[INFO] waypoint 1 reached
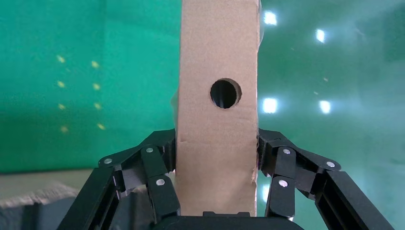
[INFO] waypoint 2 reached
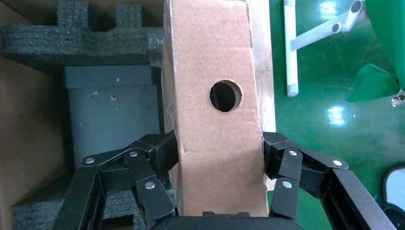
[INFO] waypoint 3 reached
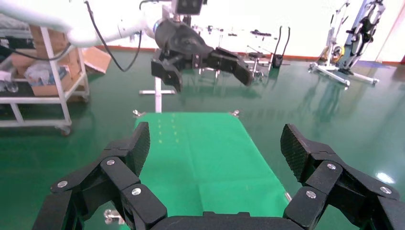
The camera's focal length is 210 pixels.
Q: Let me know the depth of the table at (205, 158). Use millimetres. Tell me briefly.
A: The table at (205, 158) lies at roughly 1023 millimetres from the camera.
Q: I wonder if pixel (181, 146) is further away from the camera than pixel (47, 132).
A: No.
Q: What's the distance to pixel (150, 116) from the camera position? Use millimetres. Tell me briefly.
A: Measured from the camera, pixel (150, 116) is 1358 millimetres away.
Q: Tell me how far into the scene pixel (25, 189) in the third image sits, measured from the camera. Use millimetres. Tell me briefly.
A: Pixel (25, 189) in the third image appears at a camera distance of 1511 millimetres.
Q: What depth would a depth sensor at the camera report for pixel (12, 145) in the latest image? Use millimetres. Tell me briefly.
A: Pixel (12, 145) in the latest image is at a depth of 1911 millimetres.
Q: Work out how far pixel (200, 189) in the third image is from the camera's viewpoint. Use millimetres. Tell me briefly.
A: The range from the camera to pixel (200, 189) in the third image is 862 millimetres.
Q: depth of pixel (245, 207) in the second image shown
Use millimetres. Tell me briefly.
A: Looking through the camera, pixel (245, 207) in the second image shown is about 122 millimetres away.
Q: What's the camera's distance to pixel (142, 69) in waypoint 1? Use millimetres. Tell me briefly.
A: Pixel (142, 69) in waypoint 1 sits 587 millimetres from the camera.
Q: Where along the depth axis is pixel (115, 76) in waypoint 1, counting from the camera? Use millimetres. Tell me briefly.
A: Relative to the camera, pixel (115, 76) in waypoint 1 sits at a depth of 557 millimetres.
